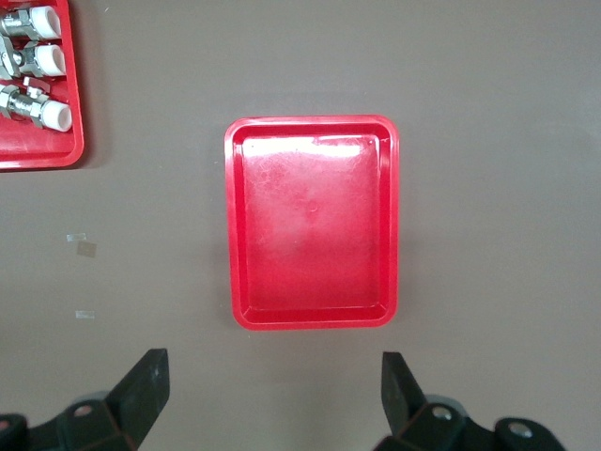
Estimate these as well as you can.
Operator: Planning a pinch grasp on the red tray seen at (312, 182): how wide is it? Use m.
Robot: 0.262
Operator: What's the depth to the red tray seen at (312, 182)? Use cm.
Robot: 58.2
